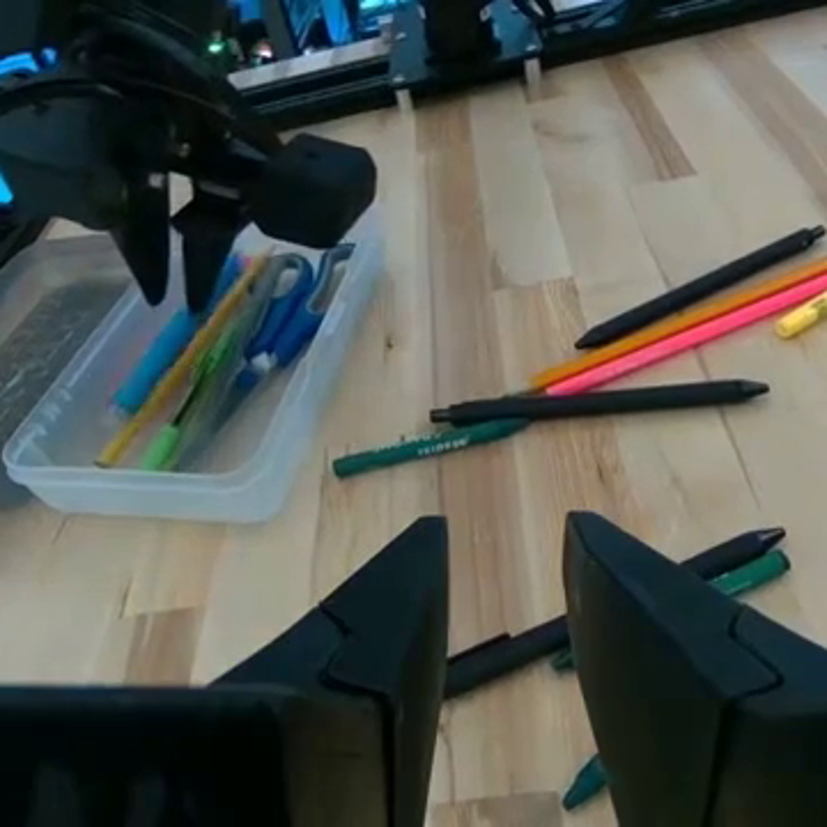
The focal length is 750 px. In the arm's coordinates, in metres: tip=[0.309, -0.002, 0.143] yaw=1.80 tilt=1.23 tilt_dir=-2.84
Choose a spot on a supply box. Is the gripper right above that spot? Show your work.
Supply box: pixel (198, 485)
Spot straight below the gripper: below the picture
Error right in the picture ~ -0.132 m
Error up in the picture ~ 0.141 m
Picture right, in the arm's axes = (cos(yaw), sin(yaw)) = (cos(1.80), sin(1.80)) = (-0.227, 0.974)
Picture up, in the arm's axes = (-sin(yaw), cos(yaw)) = (-0.974, -0.227)
Move = error right * picture right + error up * picture up = -0.132 * (-0.227, 0.974) + 0.141 * (-0.974, -0.227) = (-0.107, -0.161) m
Goal = tip + move = (0.309, -0.002) + (-0.107, -0.161) = (0.202, -0.163) m
Length of the move = sqrt((-0.107)**2 + (-0.161)**2) = 0.193 m
Lined up (within 0.02 m)? 0.193 >= 0.02, so no
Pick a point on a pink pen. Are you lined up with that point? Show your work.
Pink pen: pixel (688, 341)
Spot straight below the gripper: below the picture
Error right in the picture ~ 0.077 m
Error up in the picture ~ 0.213 m
Picture right, in the arm's axes = (cos(yaw), sin(yaw)) = (cos(1.80), sin(1.80)) = (-0.227, 0.974)
Picture up, in the arm's axes = (-sin(yaw), cos(yaw)) = (-0.974, -0.227)
Move = error right * picture right + error up * picture up = 0.077 * (-0.227, 0.974) + 0.213 * (-0.974, -0.227) = (-0.225, 0.027) m
Goal = tip + move = (0.309, -0.002) + (-0.225, 0.027) = (0.084, 0.025) m
Length of the move = sqrt((-0.225)**2 + 0.027**2) = 0.227 m
Lined up (within 0.02 m)? 0.227 >= 0.02, so no
